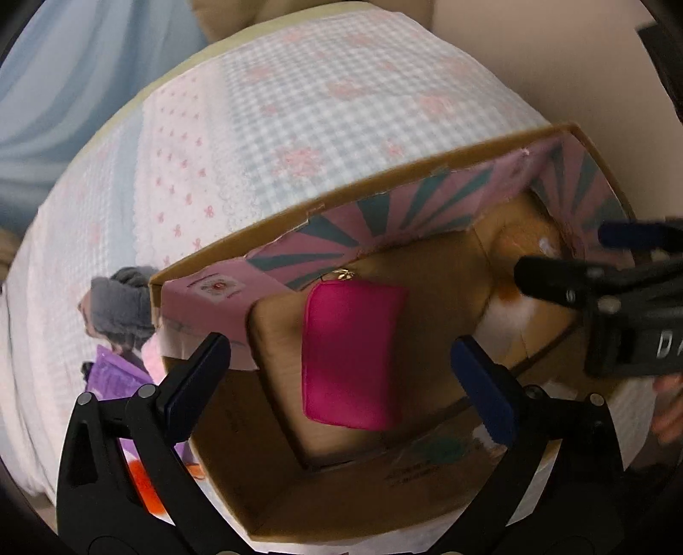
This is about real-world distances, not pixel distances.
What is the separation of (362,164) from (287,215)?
13.1cm

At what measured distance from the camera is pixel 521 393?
6.3cm

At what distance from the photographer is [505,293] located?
16.2cm

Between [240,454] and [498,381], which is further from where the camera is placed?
[240,454]

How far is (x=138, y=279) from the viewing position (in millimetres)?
206

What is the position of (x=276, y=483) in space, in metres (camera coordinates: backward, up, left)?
(-0.124, -0.142, 0.042)

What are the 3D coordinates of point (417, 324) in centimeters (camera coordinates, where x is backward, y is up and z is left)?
(-16.8, -3.9, -5.2)

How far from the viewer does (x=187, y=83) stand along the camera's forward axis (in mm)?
321

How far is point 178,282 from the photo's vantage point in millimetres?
117

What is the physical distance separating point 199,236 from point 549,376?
31.3cm

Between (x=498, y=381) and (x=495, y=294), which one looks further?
(x=495, y=294)

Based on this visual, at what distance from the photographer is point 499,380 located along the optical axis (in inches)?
2.82

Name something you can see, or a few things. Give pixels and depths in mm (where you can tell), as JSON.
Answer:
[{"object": "open cardboard box", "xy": [431, 164], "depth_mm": 104}, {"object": "magenta pouch", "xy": [351, 354]}, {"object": "blue curtain", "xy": [64, 86]}, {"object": "checked blue-and-pink bedspread", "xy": [298, 106], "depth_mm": 248}]

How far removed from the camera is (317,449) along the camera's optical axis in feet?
0.505

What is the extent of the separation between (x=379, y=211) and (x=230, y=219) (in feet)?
0.499

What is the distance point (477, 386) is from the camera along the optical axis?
3.21 inches

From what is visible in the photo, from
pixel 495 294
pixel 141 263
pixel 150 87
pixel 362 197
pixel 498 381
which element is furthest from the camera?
pixel 150 87

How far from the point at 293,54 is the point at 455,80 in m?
0.233
